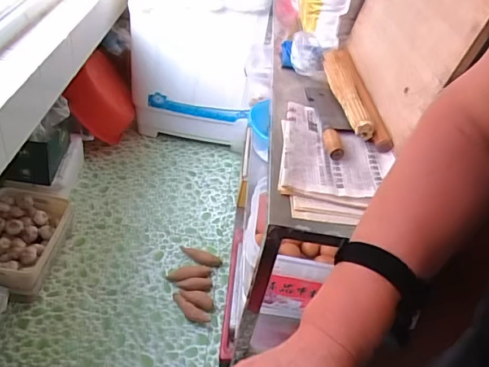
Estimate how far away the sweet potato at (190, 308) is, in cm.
147.5
